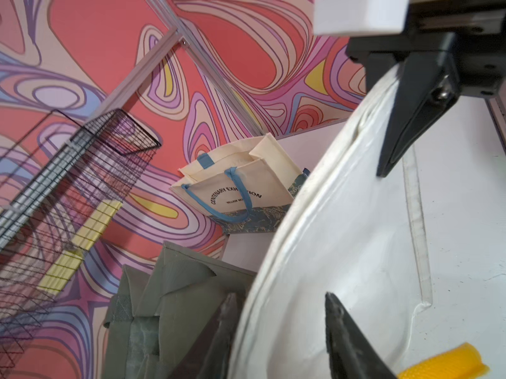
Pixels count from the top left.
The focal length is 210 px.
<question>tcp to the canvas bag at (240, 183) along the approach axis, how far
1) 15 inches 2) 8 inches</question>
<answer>1</answer>
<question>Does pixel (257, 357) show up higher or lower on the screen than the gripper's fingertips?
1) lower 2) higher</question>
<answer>1</answer>
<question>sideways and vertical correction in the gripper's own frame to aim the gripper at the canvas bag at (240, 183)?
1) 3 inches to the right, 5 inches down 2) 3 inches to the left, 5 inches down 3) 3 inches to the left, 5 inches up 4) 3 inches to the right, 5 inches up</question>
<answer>2</answer>
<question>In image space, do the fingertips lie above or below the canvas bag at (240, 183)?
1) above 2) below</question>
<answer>2</answer>
